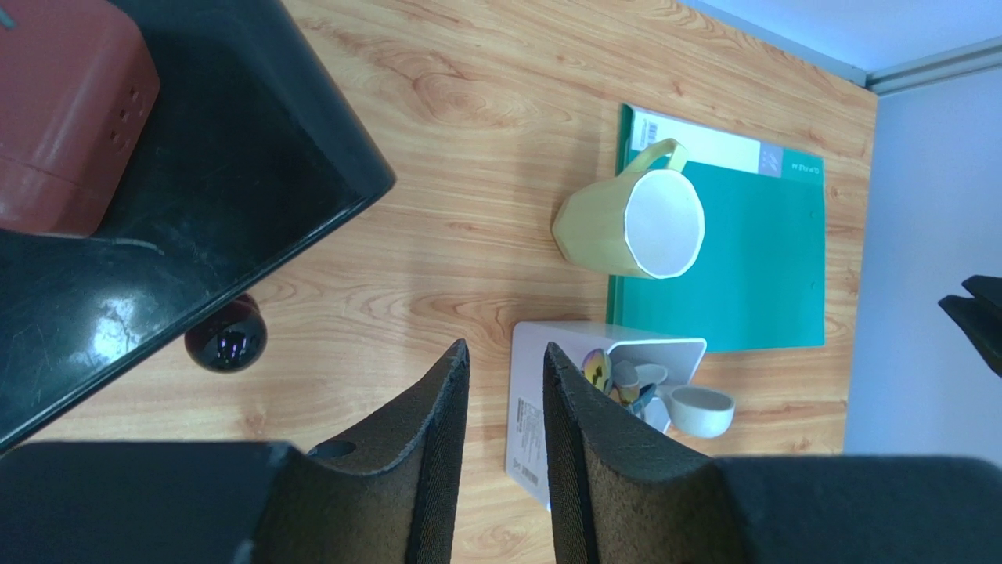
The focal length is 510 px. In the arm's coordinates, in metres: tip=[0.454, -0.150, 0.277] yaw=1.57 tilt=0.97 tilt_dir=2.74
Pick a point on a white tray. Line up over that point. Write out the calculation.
White tray: pixel (530, 393)
Going straight down, the gripper lands at: (335, 306)
Error right in the picture ≈ 0.152 m
Error up in the picture ≈ -0.075 m
Picture right, in the arm's axes = (cos(yaw), sin(yaw)) = (cos(1.57), sin(1.57)) = (0.001, 1.000)
Picture up, in the arm's axes = (-sin(yaw), cos(yaw)) = (-1.000, 0.001)
Move = error right × picture right + error up × picture up = 0.152 × (0.001, 1.000) + (-0.075) × (-1.000, 0.001) = (0.075, 0.152) m
Goal = tip + move = (0.454, -0.150) + (0.075, 0.152) = (0.529, 0.002) m
Distance to move = √(0.075² + 0.152²) = 0.169 m
Lined up already (within 0.02 m)? 0.169 ≥ 0.02, so no
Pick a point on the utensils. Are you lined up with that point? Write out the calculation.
Utensils: pixel (623, 378)
Going straight down, the gripper lands at: (335, 306)
Error right in the picture ≈ 0.166 m
Error up in the picture ≈ -0.047 m
Picture right, in the arm's axes = (cos(yaw), sin(yaw)) = (cos(1.57), sin(1.57)) = (0.001, 1.000)
Picture up, in the arm's axes = (-sin(yaw), cos(yaw)) = (-1.000, 0.001)
Move = error right × picture right + error up × picture up = 0.166 × (0.001, 1.000) + (-0.047) × (-1.000, 0.001) = (0.047, 0.166) m
Goal = tip + move = (0.454, -0.150) + (0.047, 0.166) = (0.501, 0.016) m
Distance to move = √(0.047² + 0.166²) = 0.173 m
Lined up (within 0.02 m)? 0.173 ≥ 0.02, so no
